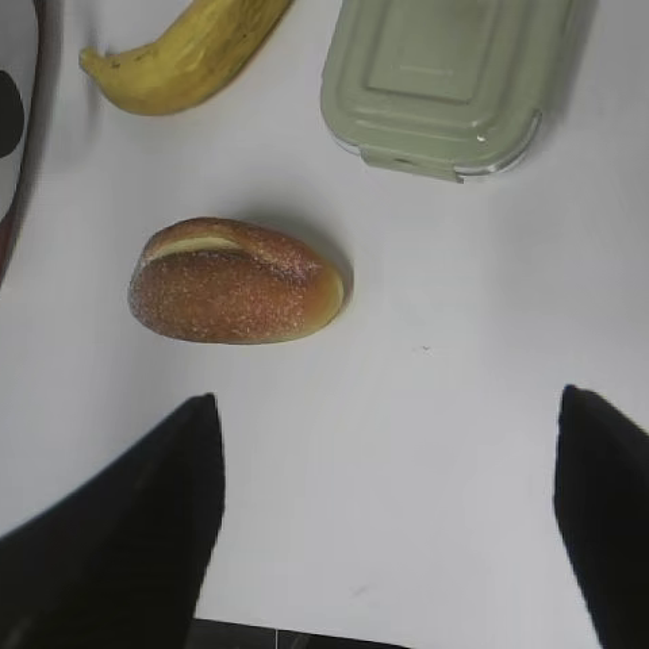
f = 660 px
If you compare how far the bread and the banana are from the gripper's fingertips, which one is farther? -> banana
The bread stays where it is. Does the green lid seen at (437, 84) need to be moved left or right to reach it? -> left
